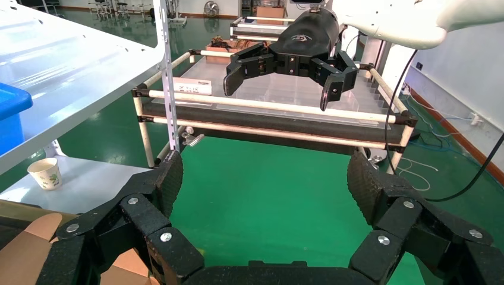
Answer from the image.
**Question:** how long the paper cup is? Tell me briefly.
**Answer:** close to 3.7 in

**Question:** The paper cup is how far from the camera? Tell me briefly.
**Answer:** Looks like 30.1 in.

